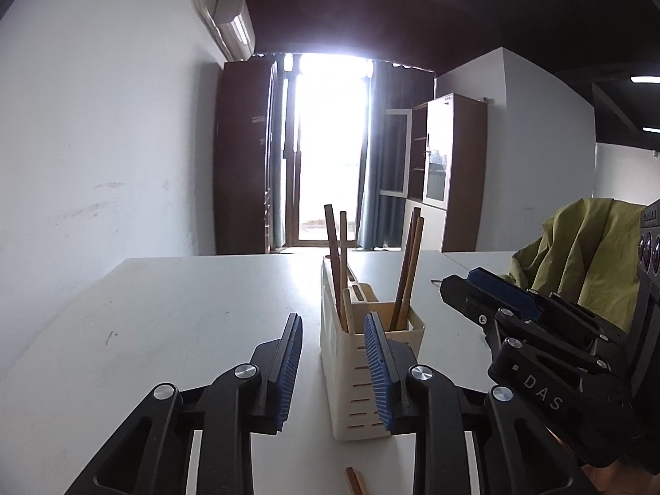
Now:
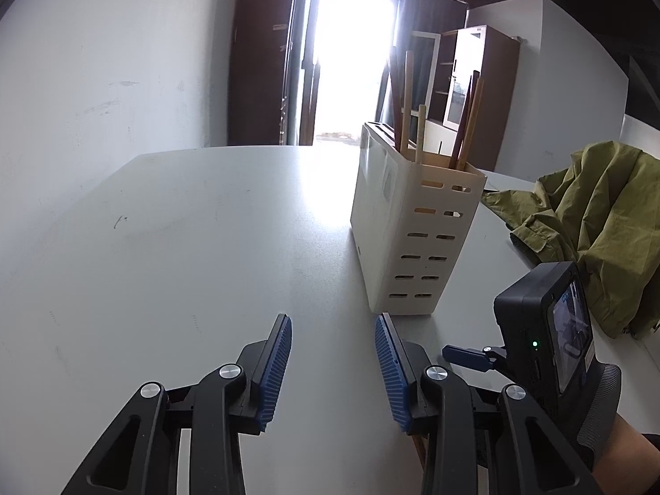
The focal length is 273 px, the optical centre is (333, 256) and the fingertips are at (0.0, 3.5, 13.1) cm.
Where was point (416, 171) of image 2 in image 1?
[350, 340]
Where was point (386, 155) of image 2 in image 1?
[331, 312]
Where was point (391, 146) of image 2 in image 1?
[335, 308]
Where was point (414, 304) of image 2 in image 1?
[372, 431]
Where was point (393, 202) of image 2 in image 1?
[337, 359]
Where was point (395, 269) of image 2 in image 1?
[348, 409]
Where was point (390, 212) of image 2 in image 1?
[336, 365]
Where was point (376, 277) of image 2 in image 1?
[335, 411]
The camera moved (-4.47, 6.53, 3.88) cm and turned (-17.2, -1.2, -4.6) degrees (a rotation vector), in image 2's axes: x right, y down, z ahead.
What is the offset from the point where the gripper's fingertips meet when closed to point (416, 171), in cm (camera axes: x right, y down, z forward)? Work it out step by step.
In image 1: (350, 340)
Lens distortion: too large to triangulate
Depth ≈ 18.8 cm
Right of the camera ≈ 6.1 cm
Down from the camera ≈ -6.3 cm
From the fingertips = (right, down, depth) - fingertips = (6.1, -6.3, 18.8) - (0.0, 3.5, 13.1) = (6.1, -9.8, 5.7) cm
Would the fingertips close on that exact spot? no
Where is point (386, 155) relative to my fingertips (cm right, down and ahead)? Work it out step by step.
In image 1: (331, 312)
Lens distortion: too large to triangulate
Depth ≈ 23.4 cm
Right of the camera ≈ 4.8 cm
Down from the camera ≈ -9.3 cm
From the fingertips = (right, down, depth) - fingertips = (4.8, -9.3, 23.4) - (0.0, 3.5, 13.1) = (4.8, -12.8, 10.3) cm
Would the fingertips close on that exact spot? no
